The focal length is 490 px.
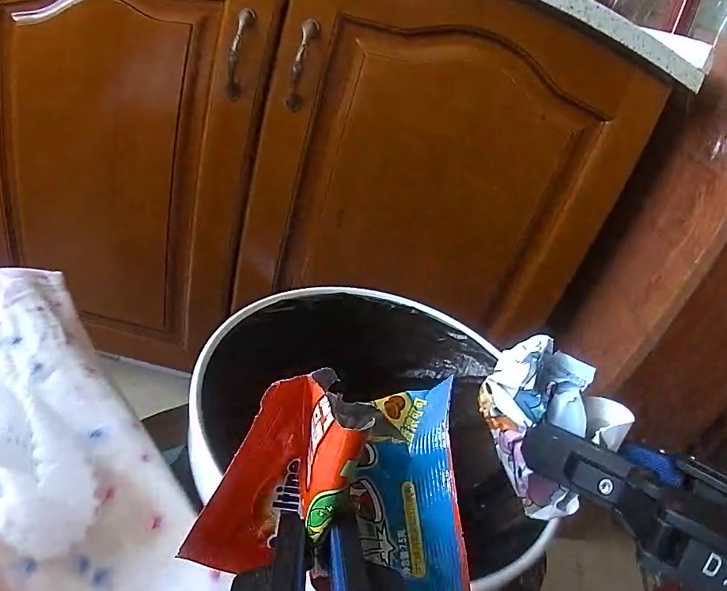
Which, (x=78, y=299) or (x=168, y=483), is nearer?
(x=168, y=483)

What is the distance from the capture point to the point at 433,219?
1.977 feet

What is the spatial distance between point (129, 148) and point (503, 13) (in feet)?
1.529

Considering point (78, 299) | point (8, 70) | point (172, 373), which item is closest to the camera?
point (8, 70)

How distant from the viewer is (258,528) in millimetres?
120

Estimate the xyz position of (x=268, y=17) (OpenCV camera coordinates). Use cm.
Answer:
(-9.1, -30.8, 46.4)

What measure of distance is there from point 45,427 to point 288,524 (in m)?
0.192

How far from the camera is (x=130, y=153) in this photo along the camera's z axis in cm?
56.6

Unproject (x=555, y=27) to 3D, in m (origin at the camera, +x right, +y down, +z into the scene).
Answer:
(0.204, -0.293, 0.436)

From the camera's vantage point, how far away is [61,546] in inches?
6.77

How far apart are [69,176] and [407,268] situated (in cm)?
48.3

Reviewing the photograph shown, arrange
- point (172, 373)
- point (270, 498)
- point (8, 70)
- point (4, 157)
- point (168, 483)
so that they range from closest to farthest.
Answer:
point (270, 498), point (168, 483), point (8, 70), point (4, 157), point (172, 373)

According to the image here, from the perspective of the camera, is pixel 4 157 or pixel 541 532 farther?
pixel 4 157

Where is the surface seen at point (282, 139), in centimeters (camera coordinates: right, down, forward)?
(-9.0, -18.6, 55.3)

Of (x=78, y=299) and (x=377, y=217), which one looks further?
(x=78, y=299)

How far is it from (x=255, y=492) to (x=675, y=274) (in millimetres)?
638

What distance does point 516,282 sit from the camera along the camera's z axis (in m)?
0.640

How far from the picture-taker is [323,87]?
513 millimetres

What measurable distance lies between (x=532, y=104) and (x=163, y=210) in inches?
18.76

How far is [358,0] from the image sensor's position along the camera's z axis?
45.0 centimetres

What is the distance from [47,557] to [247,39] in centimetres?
51.1

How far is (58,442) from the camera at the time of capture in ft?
0.702

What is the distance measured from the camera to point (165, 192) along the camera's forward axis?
1.966 ft
